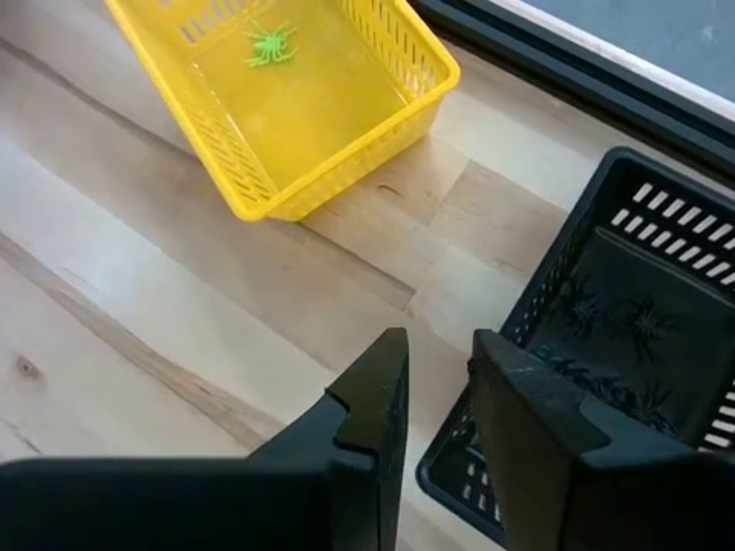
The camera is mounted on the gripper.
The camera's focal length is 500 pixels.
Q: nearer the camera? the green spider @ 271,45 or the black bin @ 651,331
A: the black bin
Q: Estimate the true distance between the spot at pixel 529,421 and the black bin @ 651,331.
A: ~18.7 centimeters
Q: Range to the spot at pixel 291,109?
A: ~27.9 centimeters
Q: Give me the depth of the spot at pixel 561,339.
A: ~23.0 centimeters
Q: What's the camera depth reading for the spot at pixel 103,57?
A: ~31.1 centimeters
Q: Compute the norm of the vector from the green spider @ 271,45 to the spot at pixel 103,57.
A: ~10.8 centimeters
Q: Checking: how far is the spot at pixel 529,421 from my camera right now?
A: ~7.2 centimeters
